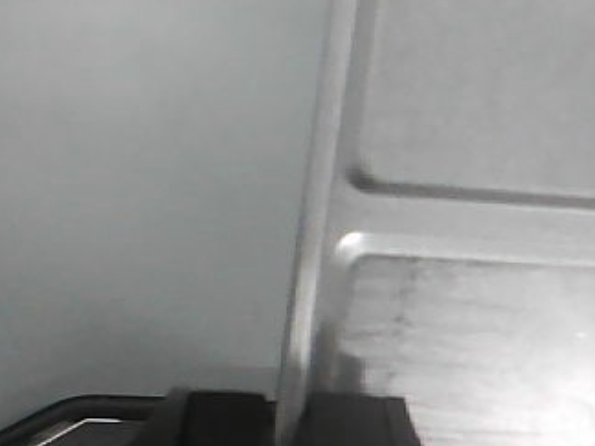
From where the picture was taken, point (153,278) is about 1007 mm away.
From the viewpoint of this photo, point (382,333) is 153 mm away.
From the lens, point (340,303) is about 148 mm away.
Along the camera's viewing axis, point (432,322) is 155 mm out.
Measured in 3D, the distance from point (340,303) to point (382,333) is 10 mm.
